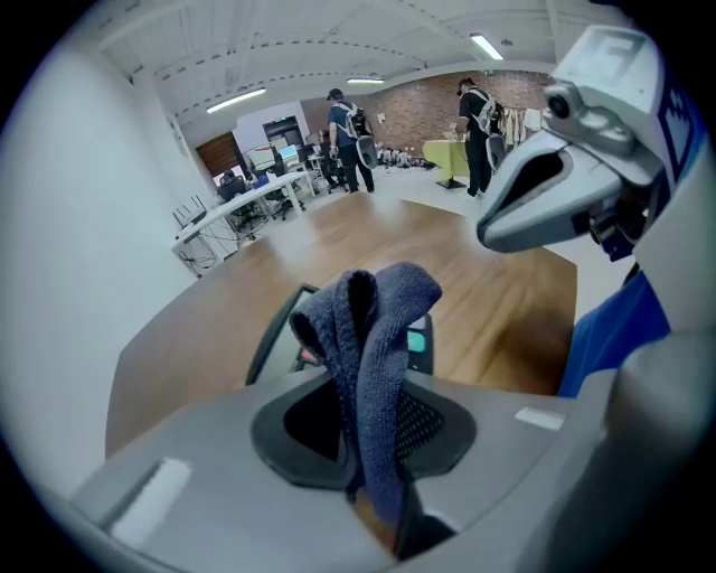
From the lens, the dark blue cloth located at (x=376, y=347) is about 8.1 cm away.
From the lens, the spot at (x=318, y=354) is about 8.6 cm away.
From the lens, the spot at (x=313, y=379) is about 7.8 cm away.
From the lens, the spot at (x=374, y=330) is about 8.8 cm away.
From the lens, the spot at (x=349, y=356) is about 8.1 cm away.
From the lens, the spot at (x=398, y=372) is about 7.7 cm away.
